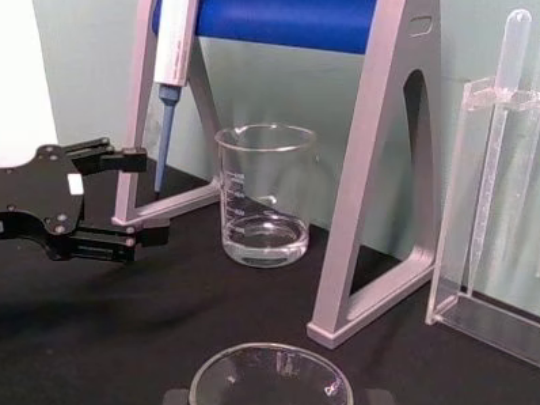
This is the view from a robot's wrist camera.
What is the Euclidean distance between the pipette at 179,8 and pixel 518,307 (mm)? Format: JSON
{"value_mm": 383}
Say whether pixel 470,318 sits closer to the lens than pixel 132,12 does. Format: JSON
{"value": true}
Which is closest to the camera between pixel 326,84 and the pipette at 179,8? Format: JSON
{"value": "pipette at 179,8"}
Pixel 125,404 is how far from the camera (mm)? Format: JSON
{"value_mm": 337}
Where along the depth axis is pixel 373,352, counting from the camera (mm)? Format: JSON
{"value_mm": 391}
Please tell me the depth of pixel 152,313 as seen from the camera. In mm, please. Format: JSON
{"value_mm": 435}
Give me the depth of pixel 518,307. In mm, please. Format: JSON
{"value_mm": 445}
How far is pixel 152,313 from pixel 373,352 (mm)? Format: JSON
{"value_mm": 180}
